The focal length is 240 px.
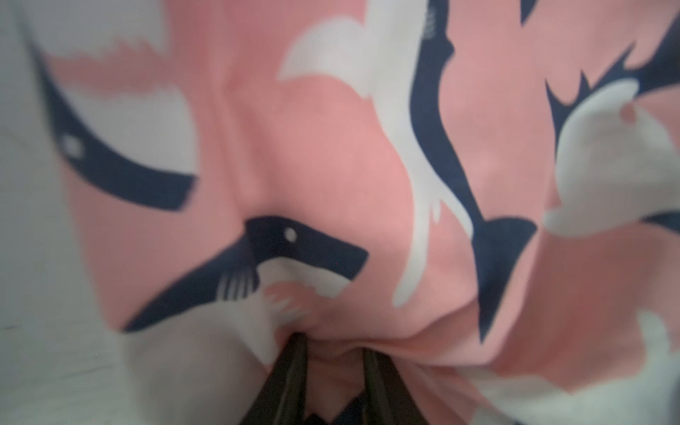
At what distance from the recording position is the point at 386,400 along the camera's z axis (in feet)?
0.206

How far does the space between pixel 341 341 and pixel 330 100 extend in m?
0.077

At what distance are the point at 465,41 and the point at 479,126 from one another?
0.081ft

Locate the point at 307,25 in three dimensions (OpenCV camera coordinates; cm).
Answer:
(-0.8, -4.6, 6.3)

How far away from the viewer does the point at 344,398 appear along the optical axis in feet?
0.282

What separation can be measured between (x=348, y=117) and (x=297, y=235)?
40 mm

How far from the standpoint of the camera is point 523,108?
0.079m

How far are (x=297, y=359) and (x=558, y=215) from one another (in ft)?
0.341

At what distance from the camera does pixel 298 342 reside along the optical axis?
8.5 centimetres

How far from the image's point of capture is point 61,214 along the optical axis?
73 millimetres

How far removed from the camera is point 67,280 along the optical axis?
0.075 metres

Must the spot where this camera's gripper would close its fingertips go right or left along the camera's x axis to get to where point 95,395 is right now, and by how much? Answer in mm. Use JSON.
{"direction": "left", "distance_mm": 81}

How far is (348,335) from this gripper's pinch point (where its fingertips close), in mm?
11

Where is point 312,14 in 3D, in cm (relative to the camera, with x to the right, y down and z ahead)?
(-0.7, -4.8, 6.3)

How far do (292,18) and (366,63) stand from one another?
0.073 feet

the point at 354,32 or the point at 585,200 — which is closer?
the point at 354,32

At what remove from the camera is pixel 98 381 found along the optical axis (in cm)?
7.9

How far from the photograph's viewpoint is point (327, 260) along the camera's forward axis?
0.084 meters

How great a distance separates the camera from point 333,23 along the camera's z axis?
64 mm

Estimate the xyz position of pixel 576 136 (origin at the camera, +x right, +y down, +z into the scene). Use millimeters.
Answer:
(86, -24, 85)

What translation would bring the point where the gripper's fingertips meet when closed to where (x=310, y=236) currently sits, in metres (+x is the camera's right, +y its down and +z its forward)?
(-0.009, -0.042, -0.013)
